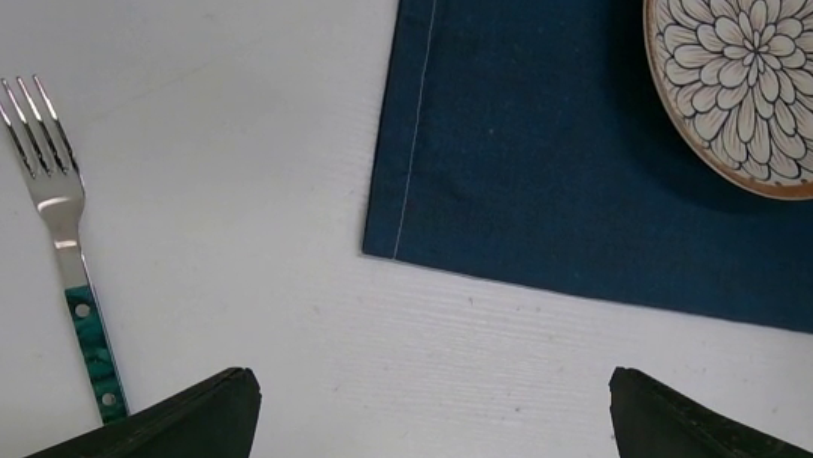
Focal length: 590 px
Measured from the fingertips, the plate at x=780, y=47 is 0.384 m away.
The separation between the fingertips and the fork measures 0.253 m.
